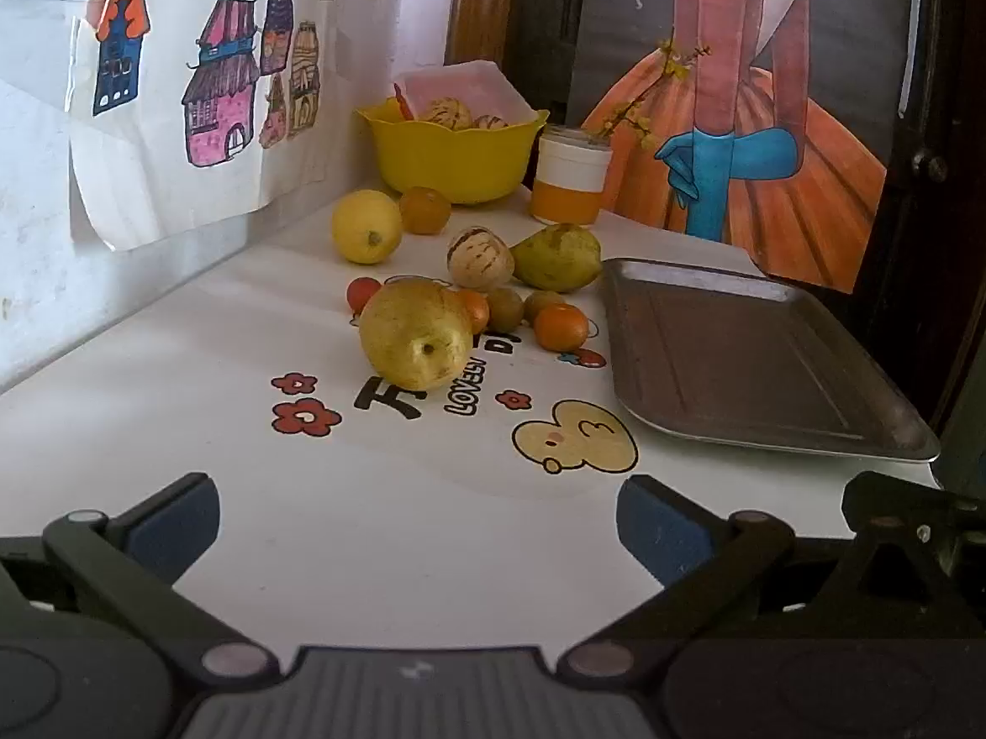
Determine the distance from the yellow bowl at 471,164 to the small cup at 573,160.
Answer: about 110 millimetres
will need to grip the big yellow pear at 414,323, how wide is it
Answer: about 51 millimetres
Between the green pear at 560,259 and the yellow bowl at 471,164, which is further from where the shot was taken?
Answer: the yellow bowl
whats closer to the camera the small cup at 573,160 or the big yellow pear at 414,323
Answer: the big yellow pear
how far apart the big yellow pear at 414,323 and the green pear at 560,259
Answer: about 202 millimetres
